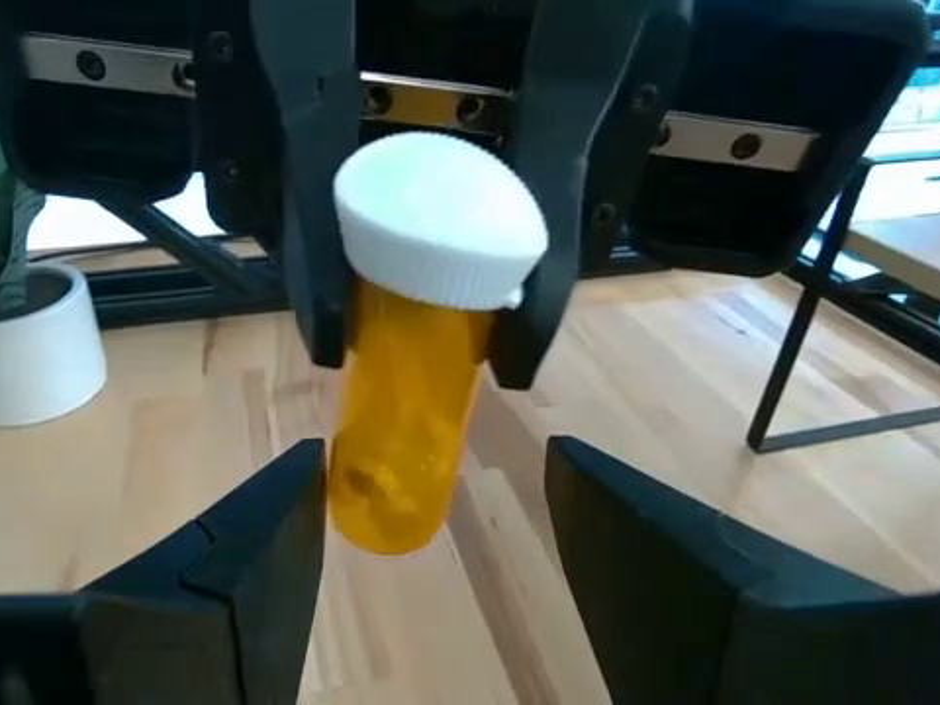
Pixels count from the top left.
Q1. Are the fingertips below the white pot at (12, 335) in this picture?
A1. Yes.

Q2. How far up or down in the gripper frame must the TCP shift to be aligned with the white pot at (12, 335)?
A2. 7.0 centimeters down.

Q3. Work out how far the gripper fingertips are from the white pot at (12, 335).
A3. 36.7 centimeters.

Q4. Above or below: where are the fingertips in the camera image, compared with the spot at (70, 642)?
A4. Above.

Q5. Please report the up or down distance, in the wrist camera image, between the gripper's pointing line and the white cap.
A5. 4.3 centimeters up.

